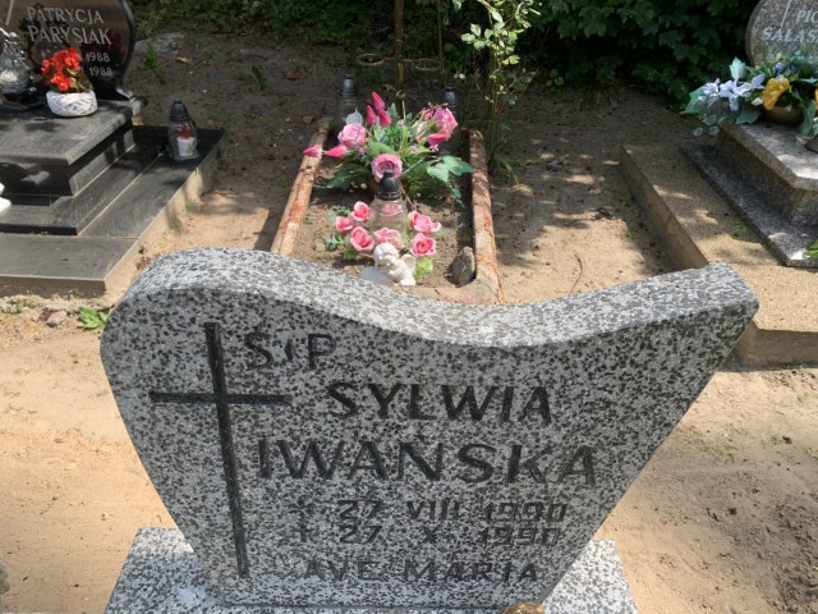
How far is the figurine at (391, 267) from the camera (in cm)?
201.3
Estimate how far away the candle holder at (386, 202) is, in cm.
221.0
